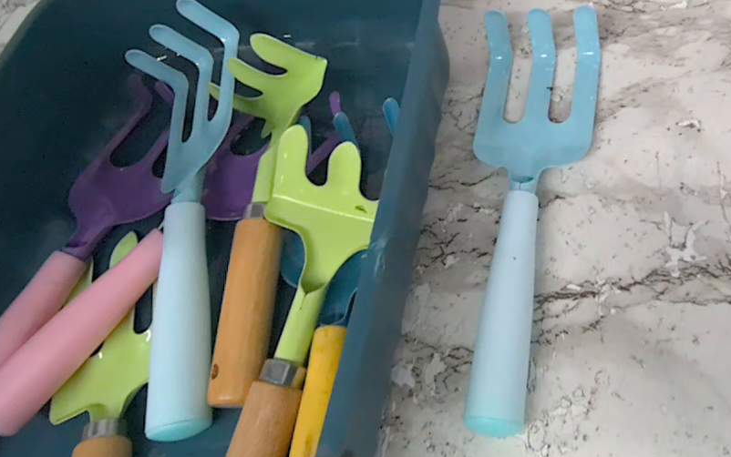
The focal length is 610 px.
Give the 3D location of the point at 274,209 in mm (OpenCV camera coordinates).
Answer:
(-39, -10, 321)

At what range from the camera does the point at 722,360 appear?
23.8cm

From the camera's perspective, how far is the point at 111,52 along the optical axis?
0.409m

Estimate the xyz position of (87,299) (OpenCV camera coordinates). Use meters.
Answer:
(-0.124, 0.028, 0.346)

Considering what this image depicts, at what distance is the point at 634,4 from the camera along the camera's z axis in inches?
12.79

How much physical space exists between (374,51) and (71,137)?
0.173 meters

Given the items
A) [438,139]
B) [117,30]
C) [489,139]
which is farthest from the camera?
[117,30]

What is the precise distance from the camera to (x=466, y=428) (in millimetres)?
276

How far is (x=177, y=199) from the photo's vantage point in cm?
34.4

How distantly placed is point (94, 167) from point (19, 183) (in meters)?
0.035

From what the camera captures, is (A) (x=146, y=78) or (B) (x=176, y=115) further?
(A) (x=146, y=78)

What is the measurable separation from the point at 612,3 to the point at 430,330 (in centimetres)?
20.5

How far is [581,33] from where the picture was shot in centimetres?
31.1

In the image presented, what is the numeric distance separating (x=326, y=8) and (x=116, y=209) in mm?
154

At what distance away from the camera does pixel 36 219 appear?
392 millimetres

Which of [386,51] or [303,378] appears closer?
[303,378]

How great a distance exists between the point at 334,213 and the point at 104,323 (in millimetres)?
119

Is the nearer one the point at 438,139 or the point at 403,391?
the point at 403,391

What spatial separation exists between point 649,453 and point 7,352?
297 millimetres

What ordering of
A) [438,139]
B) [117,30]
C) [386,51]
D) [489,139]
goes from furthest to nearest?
[117,30] → [386,51] → [438,139] → [489,139]

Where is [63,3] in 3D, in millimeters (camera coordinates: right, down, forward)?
(-158, -119, 385)

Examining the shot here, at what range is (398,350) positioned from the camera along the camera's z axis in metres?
0.304

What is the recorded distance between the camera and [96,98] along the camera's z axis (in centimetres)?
40.8
